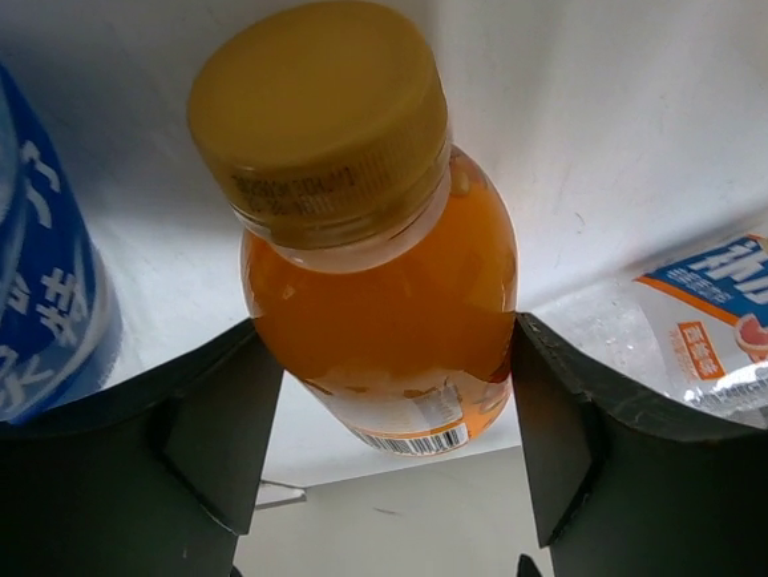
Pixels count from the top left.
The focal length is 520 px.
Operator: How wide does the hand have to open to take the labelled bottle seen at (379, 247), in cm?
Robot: 5.6 centimeters.
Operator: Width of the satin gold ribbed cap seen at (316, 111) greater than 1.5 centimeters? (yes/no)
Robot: Yes.
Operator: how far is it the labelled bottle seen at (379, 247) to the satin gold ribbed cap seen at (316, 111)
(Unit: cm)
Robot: 2.6 centimeters.
